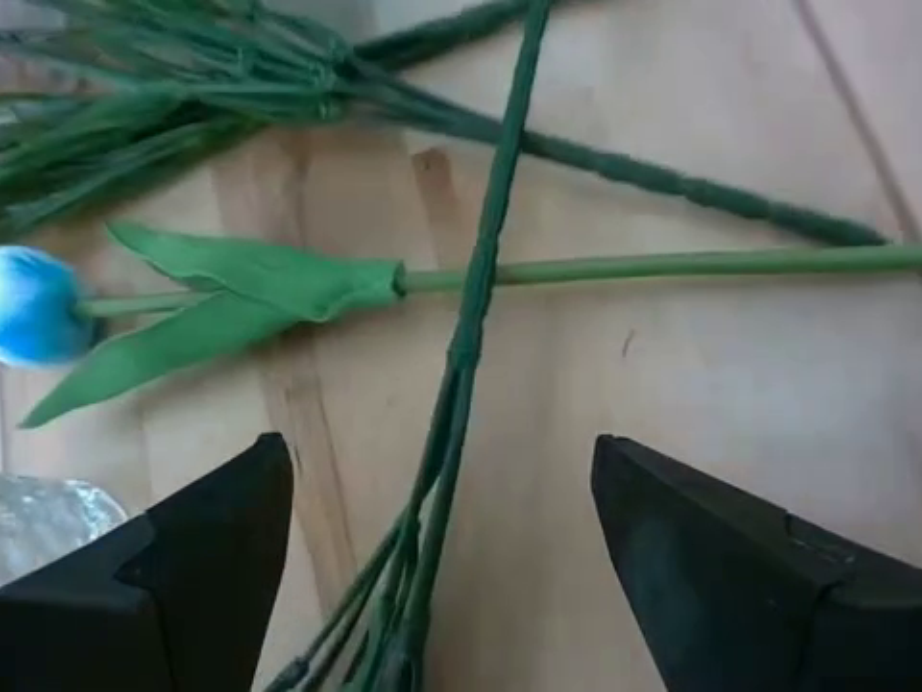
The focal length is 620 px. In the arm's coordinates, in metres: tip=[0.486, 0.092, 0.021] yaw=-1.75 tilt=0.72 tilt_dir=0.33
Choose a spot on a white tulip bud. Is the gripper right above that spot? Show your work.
White tulip bud: pixel (2, 304)
Spot straight below the gripper: (484, 470)
Offset right in the picture ≈ -0.116 m
Offset up in the picture ≈ 0.043 m
Picture right, in the arm's axes = (cos(yaw), sin(yaw)) = (cos(-1.75), sin(-1.75)) = (-0.178, -0.984)
Picture up, in the arm's axes = (-sin(yaw), cos(yaw)) = (0.984, -0.178)
Move = offset right * picture right + offset up * picture up = -0.116 * (-0.178, -0.984) + 0.043 * (0.984, -0.178) = (0.063, 0.106) m
Target = tip + move = (0.486, 0.092) + (0.063, 0.106) = (0.549, 0.198) m
Distance to move = sqrt(0.063^2 + 0.106^2) = 0.123 m
Lined up (within 0.02 m)? 0.123 >= 0.02, so no
